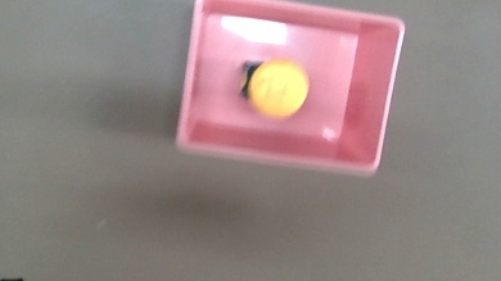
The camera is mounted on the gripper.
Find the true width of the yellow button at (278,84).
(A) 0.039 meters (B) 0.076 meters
(A) 0.039 meters
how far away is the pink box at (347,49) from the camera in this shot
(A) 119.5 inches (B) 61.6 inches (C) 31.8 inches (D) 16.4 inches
(D) 16.4 inches
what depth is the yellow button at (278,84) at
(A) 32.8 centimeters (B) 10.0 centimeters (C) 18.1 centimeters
(A) 32.8 centimeters
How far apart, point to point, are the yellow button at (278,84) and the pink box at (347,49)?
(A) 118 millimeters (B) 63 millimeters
(A) 118 millimeters
